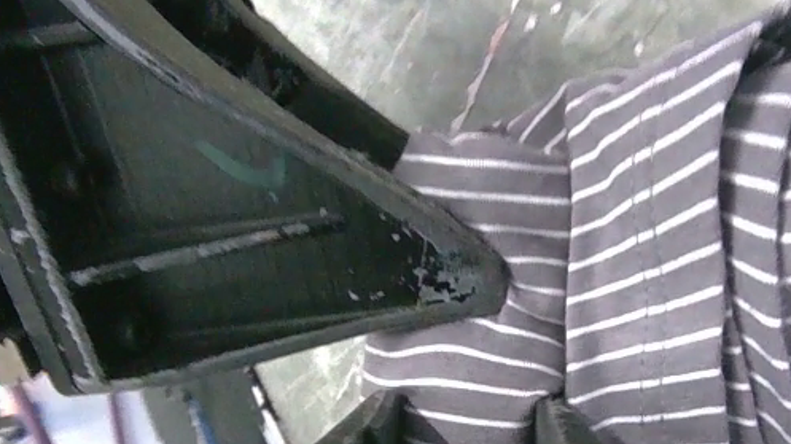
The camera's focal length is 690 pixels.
What depth does the camera see the striped cloth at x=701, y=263 at?
(A) 3 cm (B) 6 cm (C) 11 cm (D) 21 cm
(C)

How far does the striped cloth sit to either side of the jaws?
(A) left 4 cm (B) right 4 cm
(B)

